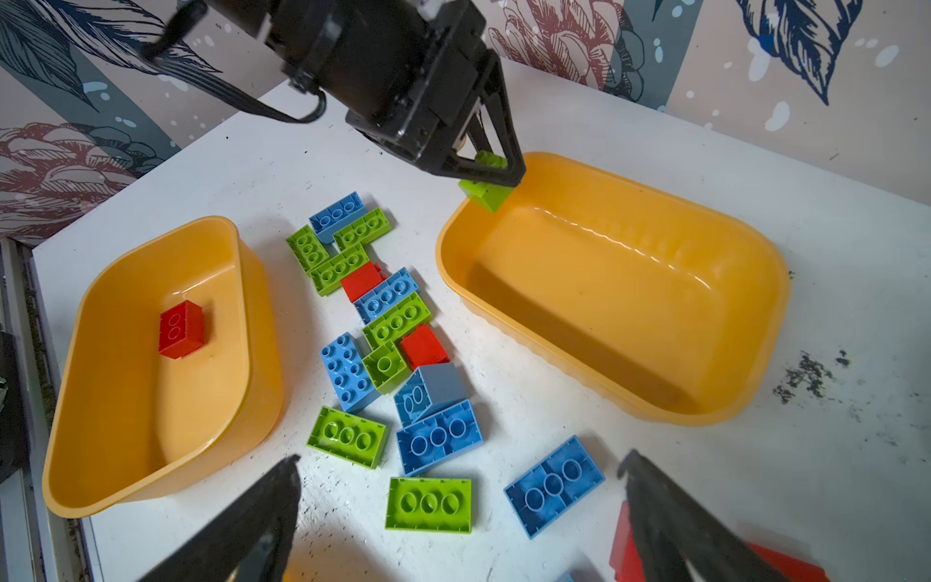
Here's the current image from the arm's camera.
**Question:** If I nudge the blue brick @ column 567, row 476 horizontally to increase its separation from the gripper, does it move left or right?
[A] left
[B] right
**Answer:** [B]

**Question:** If you rotated this photo by 180 degrees, would the green lego @ column 428, row 504 be the higher of the two, compared with the blue lego @ column 431, row 391?
[A] no
[B] yes
**Answer:** [B]

